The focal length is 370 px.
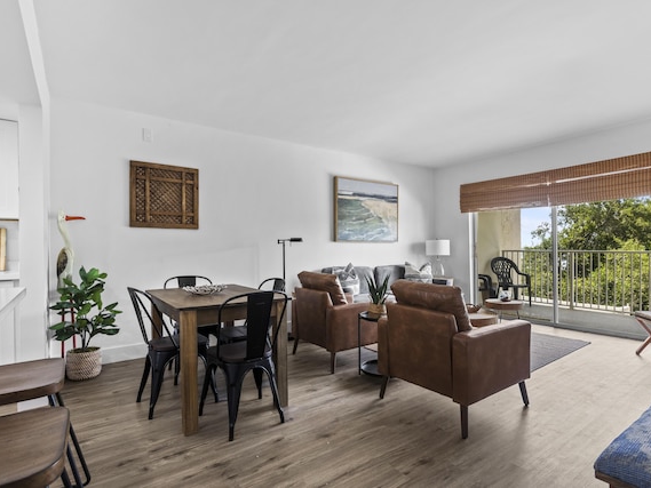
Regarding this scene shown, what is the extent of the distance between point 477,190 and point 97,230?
5.36 m

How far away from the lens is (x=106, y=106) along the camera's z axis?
150 inches

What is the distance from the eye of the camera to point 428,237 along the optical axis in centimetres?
672

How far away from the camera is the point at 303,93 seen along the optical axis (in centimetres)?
347

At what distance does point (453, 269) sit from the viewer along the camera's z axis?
644cm

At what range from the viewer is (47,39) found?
2.57 m

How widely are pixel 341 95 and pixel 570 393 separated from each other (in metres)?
3.22

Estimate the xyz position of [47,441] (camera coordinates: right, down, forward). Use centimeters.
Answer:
(-77, 55, 103)

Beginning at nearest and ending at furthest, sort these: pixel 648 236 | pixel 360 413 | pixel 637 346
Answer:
pixel 360 413 < pixel 637 346 < pixel 648 236

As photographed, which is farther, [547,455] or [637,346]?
[637,346]

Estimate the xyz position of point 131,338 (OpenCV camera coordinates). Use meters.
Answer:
(-2.05, 1.00, 3.94)

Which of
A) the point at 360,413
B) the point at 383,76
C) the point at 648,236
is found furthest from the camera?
the point at 648,236

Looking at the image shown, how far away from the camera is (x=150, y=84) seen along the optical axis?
3.28 m

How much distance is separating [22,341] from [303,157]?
3.66 metres

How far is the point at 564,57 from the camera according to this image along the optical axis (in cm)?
276

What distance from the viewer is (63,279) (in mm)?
3345

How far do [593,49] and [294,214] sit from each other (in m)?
3.57

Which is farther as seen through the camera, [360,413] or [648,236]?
[648,236]

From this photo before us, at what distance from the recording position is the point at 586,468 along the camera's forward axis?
74.5 inches

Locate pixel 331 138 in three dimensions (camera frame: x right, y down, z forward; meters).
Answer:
(0.08, -1.41, 4.89)

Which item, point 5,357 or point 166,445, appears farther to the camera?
point 5,357

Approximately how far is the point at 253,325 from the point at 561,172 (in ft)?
15.6

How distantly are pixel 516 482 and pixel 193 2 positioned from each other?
3162 mm
